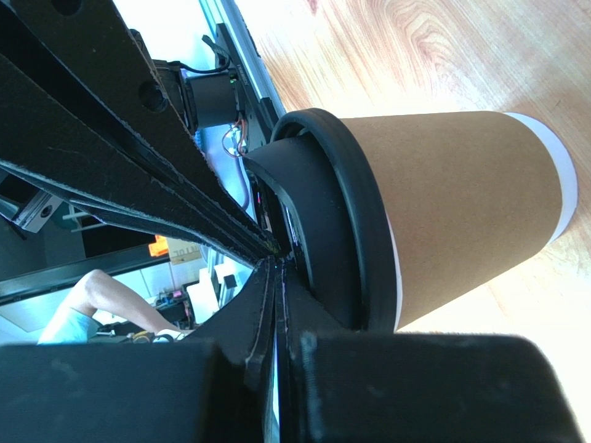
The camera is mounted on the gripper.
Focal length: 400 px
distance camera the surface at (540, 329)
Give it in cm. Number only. 17.9
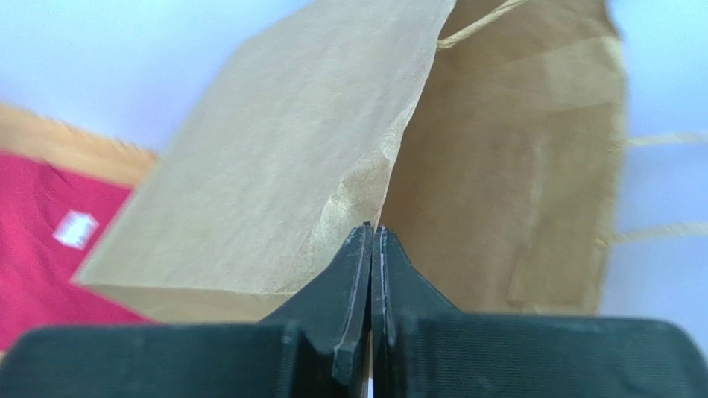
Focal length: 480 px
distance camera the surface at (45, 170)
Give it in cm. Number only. 60.2
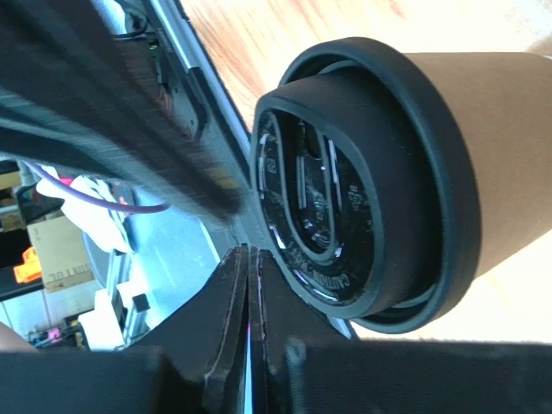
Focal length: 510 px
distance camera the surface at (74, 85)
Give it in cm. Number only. 10.3
